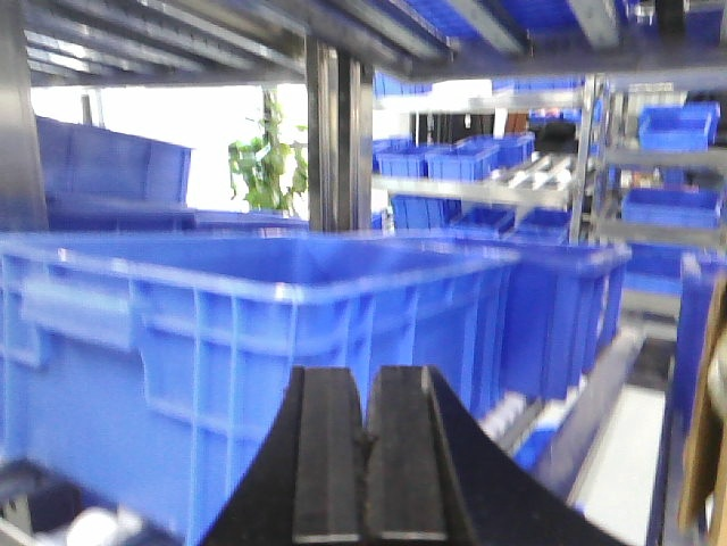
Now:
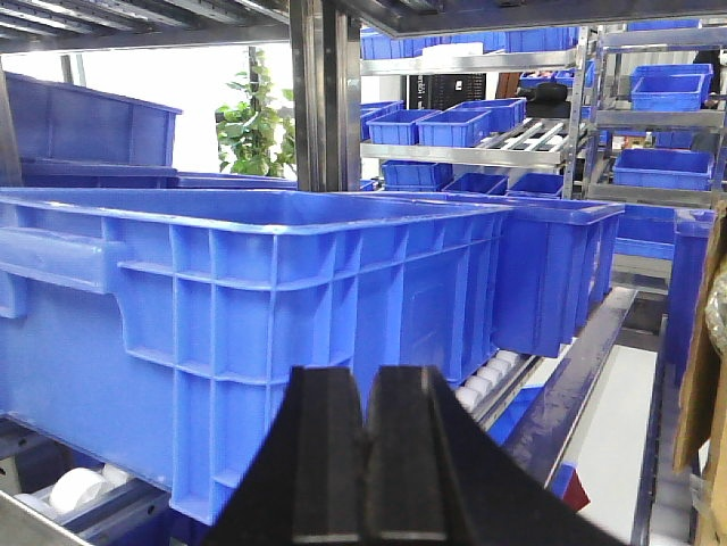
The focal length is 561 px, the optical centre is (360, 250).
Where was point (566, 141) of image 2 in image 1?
[574, 179]
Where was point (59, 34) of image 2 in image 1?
[82, 77]
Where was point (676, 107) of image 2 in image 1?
[684, 146]
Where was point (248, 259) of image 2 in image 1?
[267, 322]
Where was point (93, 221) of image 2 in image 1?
[121, 281]
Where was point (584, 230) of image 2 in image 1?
[591, 279]
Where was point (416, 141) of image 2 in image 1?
[425, 175]
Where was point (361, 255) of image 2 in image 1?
[374, 313]
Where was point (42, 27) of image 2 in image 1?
[66, 71]
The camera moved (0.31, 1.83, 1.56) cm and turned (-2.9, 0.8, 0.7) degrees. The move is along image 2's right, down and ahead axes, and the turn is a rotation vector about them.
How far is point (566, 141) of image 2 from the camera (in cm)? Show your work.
Same point in image 1: (574, 179)
Lens distortion: small
Without the rotation = (574, 179) rotated by (2.9, -0.8, -0.7) degrees = (566, 148)
Shift in y = 148 - 141 = 7 px, too small to triangulate
Depth ≈ 259.3 cm
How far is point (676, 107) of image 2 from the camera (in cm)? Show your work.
Same point in image 1: (684, 146)
Lens distortion: small
Without the rotation = (684, 146) rotated by (2.9, -0.8, -0.7) degrees = (676, 113)
Shift in y = 113 - 107 = 6 px, too small to triangulate
Depth ≈ 216.8 cm
